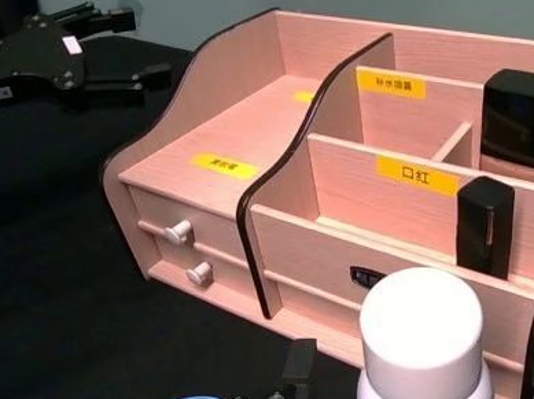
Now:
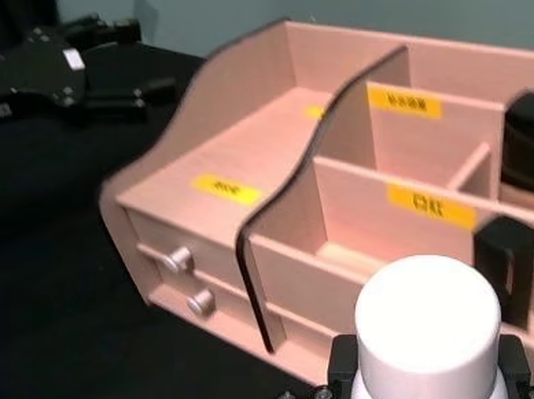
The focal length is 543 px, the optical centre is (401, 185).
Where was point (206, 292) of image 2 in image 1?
[205, 264]
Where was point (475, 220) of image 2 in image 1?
[459, 185]
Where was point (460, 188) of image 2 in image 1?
[444, 159]
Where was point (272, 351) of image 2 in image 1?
[269, 317]
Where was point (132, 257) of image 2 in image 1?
[133, 232]
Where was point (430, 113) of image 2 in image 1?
[415, 92]
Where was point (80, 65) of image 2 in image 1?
[78, 50]
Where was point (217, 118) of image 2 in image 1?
[212, 101]
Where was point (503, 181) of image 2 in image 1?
[483, 152]
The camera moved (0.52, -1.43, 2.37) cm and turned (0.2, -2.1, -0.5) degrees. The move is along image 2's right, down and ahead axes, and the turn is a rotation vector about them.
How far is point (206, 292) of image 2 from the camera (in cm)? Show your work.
In image 1: (205, 264)
Lens distortion: small
Corrected for the turn = (205, 264) rotated by (-0.2, 2.1, 0.5) degrees = (226, 263)
Shift in y = 263 - 292 = -29 px
Pixels from centre = 263 - 185 = 78 px
Depth = (focal length · move down - pixels from centre · move ahead) / shift = (543 · (-1.43) - 78 · 2.37) / (-29) = (-776.49 - 184.86) / (-29) = -961.35 / (-29) = 33.1 cm
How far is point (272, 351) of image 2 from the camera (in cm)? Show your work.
In image 1: (269, 317)
Lens distortion: small
Corrected for the turn = (269, 317) rotated by (-0.2, 2.1, 0.5) degrees = (289, 317)
Shift in y = 317 - 351 = -34 px
Pixels from centre = 317 - 185 = 132 px
Depth = (focal length · move down - pixels from centre · move ahead) / shift = (543 · (-1.43) - 132 · 2.37) / (-34) = (-776.49 - 312.84) / (-34) = -1089.33 / (-34) = 32.0 cm
